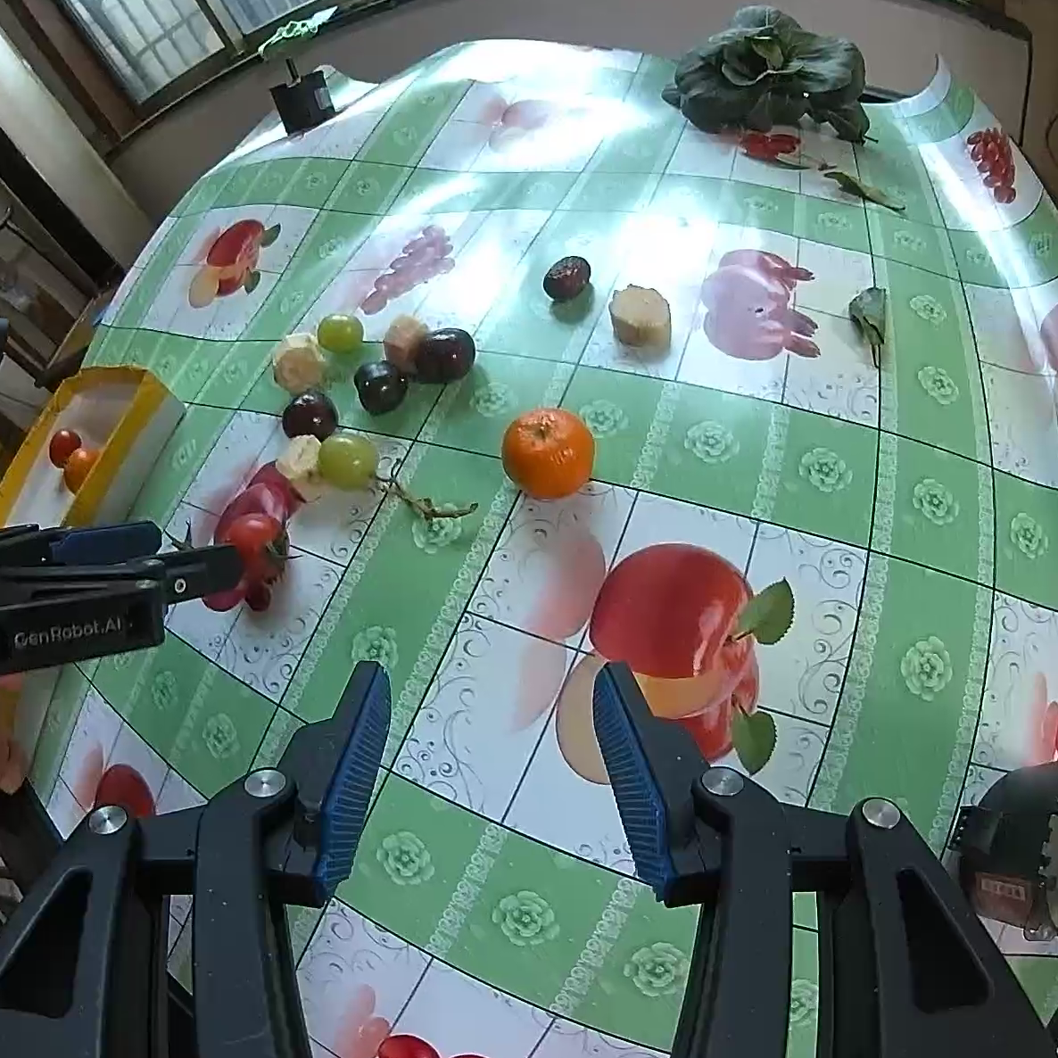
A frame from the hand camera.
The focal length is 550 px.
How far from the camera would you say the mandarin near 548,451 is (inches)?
It's about 7.9 inches away.
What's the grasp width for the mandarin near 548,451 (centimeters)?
Best guess: 3.6 centimeters.
